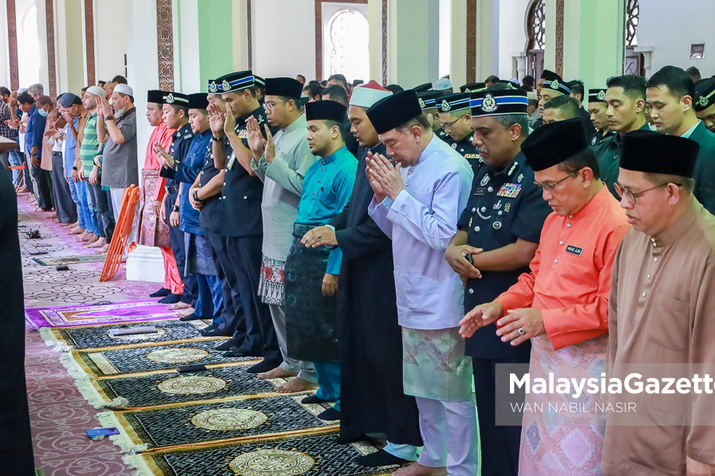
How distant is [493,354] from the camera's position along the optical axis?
9.42 ft

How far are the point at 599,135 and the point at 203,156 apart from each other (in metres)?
2.35

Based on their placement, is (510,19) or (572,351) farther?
(510,19)

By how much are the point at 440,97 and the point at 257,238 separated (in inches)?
50.6

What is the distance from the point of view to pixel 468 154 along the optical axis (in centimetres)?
390

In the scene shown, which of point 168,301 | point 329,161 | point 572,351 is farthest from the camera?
point 168,301

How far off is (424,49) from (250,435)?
594 cm

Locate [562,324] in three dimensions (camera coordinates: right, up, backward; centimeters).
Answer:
(54, -23, -243)

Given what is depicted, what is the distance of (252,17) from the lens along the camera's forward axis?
15.8m

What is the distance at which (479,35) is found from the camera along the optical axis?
11665mm

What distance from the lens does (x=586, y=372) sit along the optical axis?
8.13 ft

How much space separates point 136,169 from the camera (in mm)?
7799

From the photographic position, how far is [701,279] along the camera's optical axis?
6.60 feet

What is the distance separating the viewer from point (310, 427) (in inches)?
162

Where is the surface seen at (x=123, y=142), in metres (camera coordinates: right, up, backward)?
(-1.92, 0.78, -7.62)

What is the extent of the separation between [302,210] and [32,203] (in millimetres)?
9786

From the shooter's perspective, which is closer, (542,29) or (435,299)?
(435,299)

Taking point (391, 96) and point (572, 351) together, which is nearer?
point (572, 351)

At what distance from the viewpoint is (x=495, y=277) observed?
2.90m

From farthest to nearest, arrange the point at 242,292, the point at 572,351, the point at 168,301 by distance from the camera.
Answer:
the point at 168,301
the point at 242,292
the point at 572,351

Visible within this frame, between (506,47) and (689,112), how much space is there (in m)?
12.8

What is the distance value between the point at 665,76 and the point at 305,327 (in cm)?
190

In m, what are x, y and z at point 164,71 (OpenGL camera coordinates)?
(-1.52, 1.31, -7.32)
